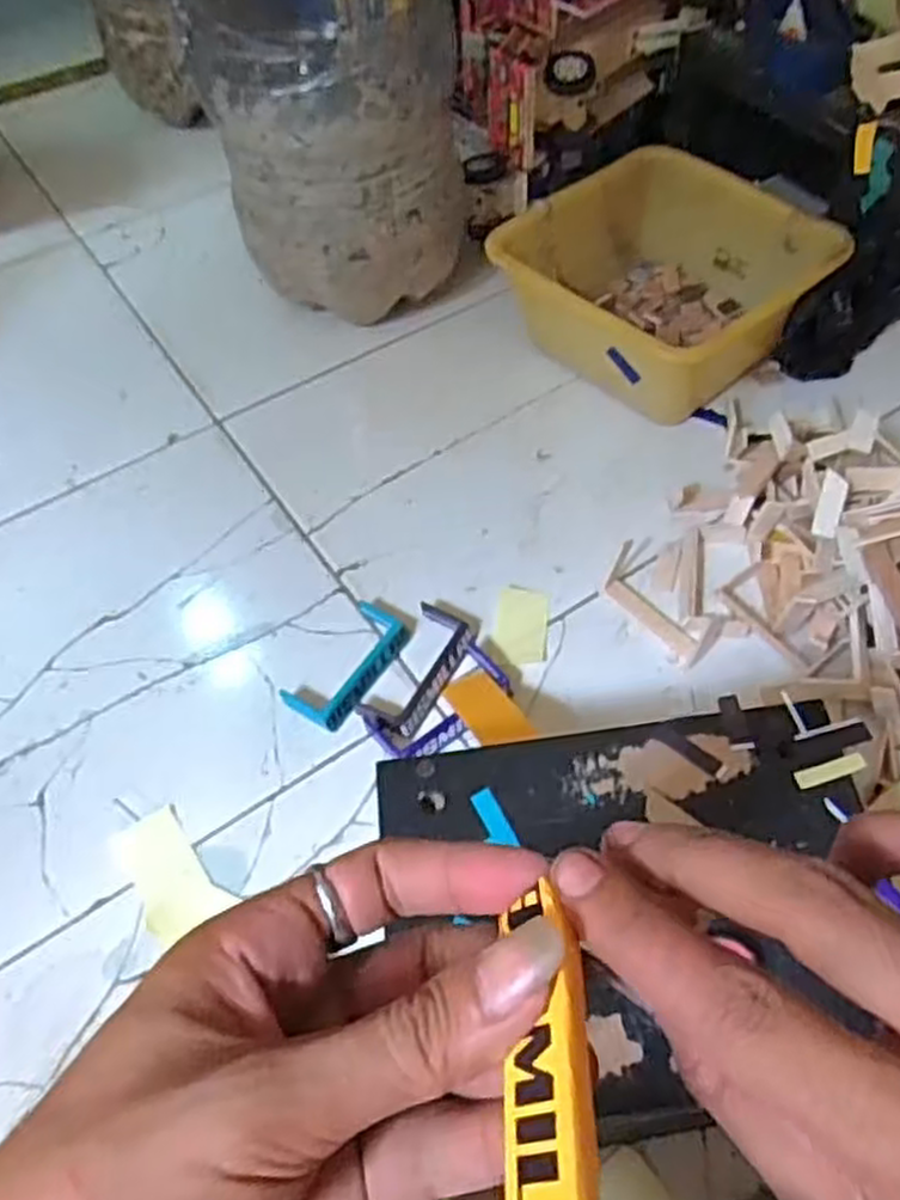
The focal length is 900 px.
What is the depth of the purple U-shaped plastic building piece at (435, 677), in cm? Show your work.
Opposite edges: (459, 611), (380, 742)
Physical span ≈ 12.3 cm
Apparent span = √((459 - 380)² + (742 - 611)²) = 153 px
Depth = focal length · physical span / apparent span = 900 · 12.3 / 153 = 72.4 cm
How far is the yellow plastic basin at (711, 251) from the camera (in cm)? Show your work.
Opposite edges: (556, 193), (762, 362)
Physical span ≈ 26.9 cm
Apparent span = √((762 - 556)² + (362 - 193)²) = 266 px
Depth = focal length · physical span / apparent span = 900 · 26.9 / 266 = 91.0 cm
